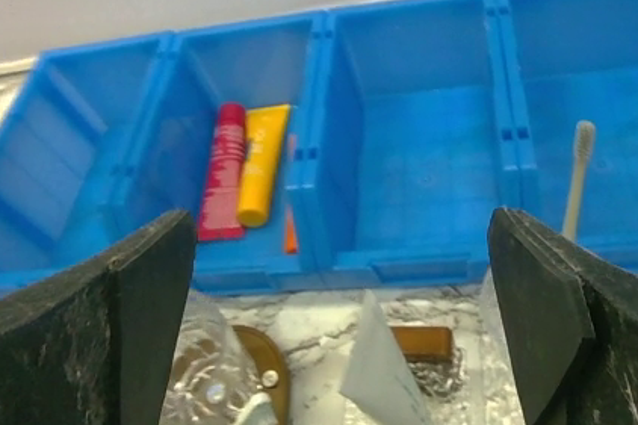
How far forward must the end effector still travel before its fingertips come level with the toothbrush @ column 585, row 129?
5.6 inches
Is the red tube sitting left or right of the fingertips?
left
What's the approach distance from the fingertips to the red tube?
9.1 inches
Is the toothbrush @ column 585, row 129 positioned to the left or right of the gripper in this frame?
right
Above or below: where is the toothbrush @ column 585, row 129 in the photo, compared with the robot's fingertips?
above
